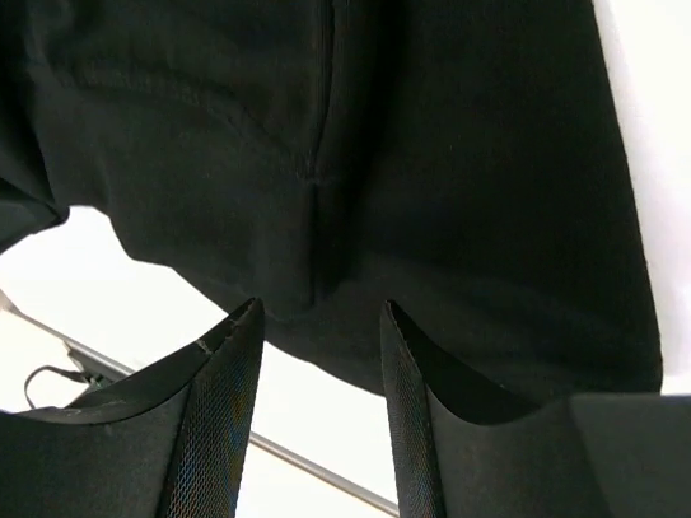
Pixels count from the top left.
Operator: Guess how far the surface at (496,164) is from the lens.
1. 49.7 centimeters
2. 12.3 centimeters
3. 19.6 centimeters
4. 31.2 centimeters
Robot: 2. 12.3 centimeters
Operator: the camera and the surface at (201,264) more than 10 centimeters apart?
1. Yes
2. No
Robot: 1. Yes
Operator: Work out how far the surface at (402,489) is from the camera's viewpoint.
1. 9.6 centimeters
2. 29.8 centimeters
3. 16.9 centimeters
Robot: 1. 9.6 centimeters
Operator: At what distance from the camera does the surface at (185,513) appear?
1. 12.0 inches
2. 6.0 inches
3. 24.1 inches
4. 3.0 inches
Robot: 4. 3.0 inches
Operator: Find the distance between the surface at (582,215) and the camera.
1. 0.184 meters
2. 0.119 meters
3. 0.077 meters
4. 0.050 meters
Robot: 2. 0.119 meters
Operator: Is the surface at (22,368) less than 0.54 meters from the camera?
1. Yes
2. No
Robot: 2. No
